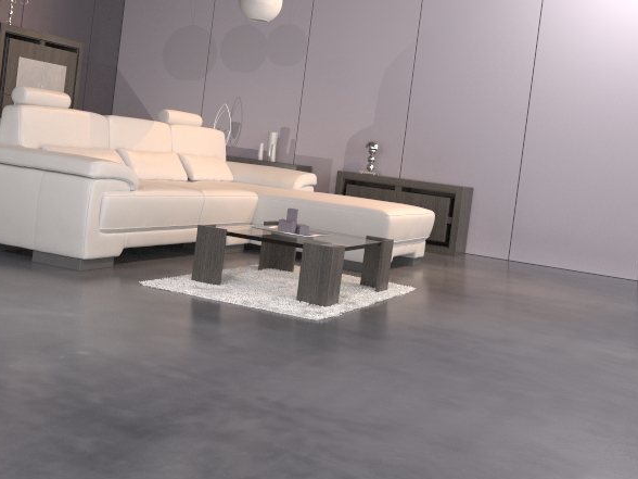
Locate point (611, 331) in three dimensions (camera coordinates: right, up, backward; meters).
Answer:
(1.43, -0.45, -4.82)

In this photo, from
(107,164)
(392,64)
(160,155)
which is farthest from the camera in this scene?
(392,64)

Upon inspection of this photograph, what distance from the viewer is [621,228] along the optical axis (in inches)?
301

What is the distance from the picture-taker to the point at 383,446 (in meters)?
2.42

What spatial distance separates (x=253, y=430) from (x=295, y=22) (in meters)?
6.63

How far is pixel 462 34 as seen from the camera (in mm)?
8028

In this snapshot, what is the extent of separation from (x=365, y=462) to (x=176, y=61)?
7.26m

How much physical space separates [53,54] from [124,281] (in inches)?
156

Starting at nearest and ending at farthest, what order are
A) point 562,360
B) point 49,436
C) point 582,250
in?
point 49,436
point 562,360
point 582,250

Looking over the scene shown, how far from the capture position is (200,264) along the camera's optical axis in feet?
15.0

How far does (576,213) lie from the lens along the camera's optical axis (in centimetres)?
776

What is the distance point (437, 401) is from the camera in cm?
296

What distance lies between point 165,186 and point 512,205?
142 inches

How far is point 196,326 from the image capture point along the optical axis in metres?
3.59

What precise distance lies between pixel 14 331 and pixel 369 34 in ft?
19.1

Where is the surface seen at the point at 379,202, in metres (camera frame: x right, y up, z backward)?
(0.40, 0.25, -6.37)

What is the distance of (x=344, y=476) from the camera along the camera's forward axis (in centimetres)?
216

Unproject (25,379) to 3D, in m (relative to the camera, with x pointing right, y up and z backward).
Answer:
(-0.79, -0.38, -2.57)

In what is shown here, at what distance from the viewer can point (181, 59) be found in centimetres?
902

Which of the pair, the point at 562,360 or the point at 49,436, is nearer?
the point at 49,436

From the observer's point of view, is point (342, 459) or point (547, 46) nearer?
point (342, 459)

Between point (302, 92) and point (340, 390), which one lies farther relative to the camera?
point (302, 92)

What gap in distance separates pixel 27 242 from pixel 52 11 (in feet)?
14.0
